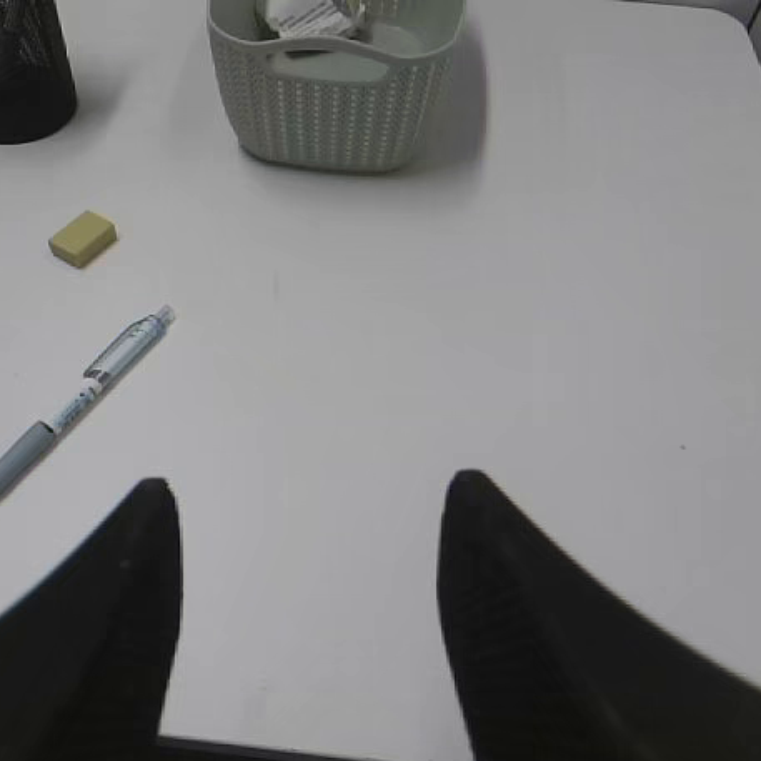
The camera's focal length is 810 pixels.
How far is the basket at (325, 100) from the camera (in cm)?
46.9
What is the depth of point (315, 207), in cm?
49.7
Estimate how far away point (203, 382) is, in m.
0.414
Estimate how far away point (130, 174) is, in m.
0.509
